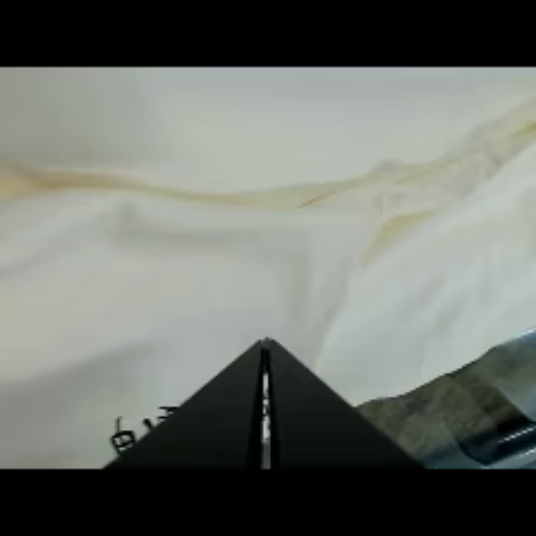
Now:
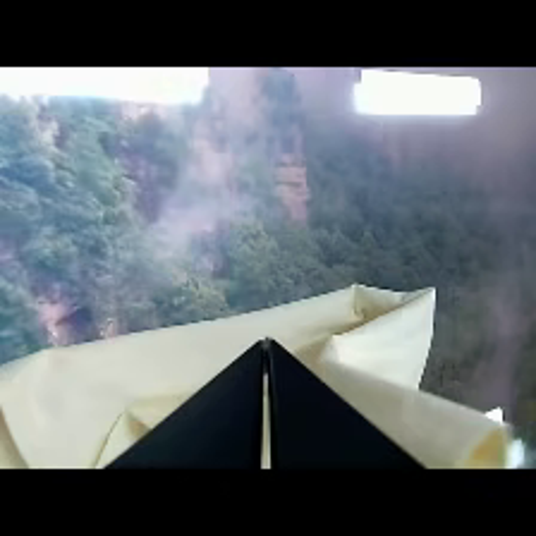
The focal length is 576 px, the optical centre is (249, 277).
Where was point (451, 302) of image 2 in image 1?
out of view
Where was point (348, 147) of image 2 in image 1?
out of view
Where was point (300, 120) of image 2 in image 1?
out of view
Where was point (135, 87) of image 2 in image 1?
out of view
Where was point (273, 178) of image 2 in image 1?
out of view
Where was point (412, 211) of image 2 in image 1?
out of view
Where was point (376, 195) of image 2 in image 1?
out of view
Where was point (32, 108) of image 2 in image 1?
out of view
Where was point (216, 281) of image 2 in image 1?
out of view
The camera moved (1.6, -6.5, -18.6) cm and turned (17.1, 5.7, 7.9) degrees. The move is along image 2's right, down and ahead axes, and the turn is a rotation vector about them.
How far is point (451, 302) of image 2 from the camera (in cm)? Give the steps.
Match in image 1: out of view, so can't triangulate
Estimated depth ≈ 58.8 cm
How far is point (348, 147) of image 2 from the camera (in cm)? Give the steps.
Match in image 1: out of view, so can't triangulate
Estimated depth ≈ 50.1 cm
